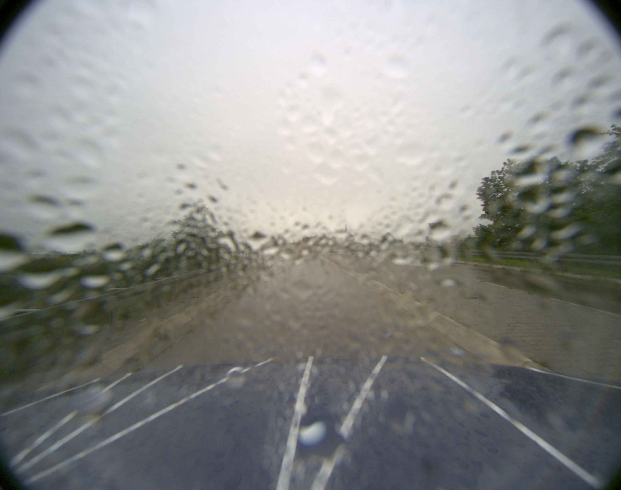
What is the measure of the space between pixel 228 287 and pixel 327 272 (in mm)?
5634

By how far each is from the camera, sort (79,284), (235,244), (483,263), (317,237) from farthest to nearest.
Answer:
(235,244) → (317,237) → (79,284) → (483,263)

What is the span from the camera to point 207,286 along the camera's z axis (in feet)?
28.5

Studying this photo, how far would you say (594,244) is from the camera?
1193 cm

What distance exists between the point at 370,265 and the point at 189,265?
626 inches

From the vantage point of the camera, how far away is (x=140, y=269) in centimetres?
1806

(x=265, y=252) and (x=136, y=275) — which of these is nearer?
(x=136, y=275)

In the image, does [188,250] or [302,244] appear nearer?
[188,250]

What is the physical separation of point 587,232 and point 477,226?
15261 mm

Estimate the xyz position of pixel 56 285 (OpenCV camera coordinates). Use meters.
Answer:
(-33.41, 4.98, 28.52)

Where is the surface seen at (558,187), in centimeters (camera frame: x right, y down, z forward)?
(2753, -672, 2435)

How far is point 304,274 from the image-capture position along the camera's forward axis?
38.8 feet

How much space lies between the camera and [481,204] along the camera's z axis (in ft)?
95.4

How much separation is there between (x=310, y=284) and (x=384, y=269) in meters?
4.53

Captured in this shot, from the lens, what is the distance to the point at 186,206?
22.6m

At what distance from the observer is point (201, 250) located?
21.6 metres

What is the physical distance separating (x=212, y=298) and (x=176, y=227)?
58.2 ft

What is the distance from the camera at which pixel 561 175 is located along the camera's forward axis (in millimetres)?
22929

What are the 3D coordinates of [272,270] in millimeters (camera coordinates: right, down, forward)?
(-2598, 1530, 14488)

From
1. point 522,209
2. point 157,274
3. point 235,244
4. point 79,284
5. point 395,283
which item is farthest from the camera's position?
point 235,244

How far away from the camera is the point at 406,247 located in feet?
201

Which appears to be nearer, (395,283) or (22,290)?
(395,283)

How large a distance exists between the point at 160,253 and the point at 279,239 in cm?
5414
